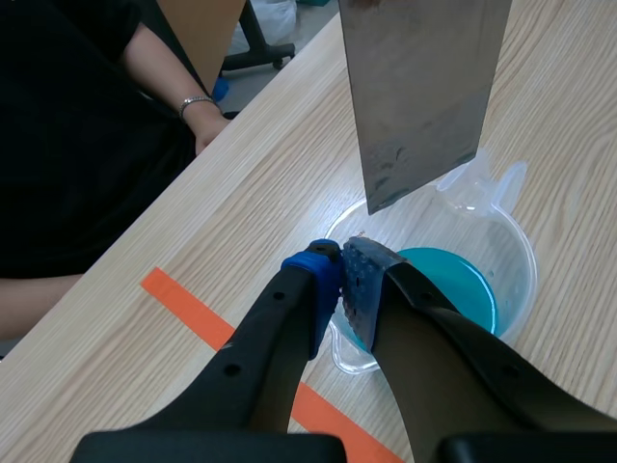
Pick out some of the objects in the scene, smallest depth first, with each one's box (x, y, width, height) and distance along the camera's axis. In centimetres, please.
metal cleaver blade: [339, 0, 172, 214], 9.6 cm
clear plastic bowl: [327, 150, 210, 224], 19.3 cm
orange tape strip: [142, 268, 261, 195], 23.2 cm
clear plastic bag: [228, 0, 69, 54], 168.0 cm

